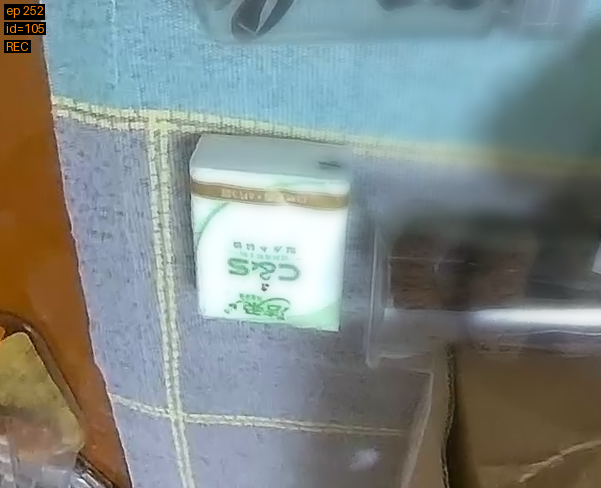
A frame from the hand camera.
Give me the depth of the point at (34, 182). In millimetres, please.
226mm

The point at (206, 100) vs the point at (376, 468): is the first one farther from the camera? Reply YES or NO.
NO

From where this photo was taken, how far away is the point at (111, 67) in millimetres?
190mm

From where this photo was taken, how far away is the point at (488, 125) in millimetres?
192mm

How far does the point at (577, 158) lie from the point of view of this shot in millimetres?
197mm

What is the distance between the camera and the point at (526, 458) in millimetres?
183mm

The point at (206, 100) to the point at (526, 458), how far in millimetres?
137mm

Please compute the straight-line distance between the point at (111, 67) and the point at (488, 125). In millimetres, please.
111mm

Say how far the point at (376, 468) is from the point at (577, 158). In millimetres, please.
193mm

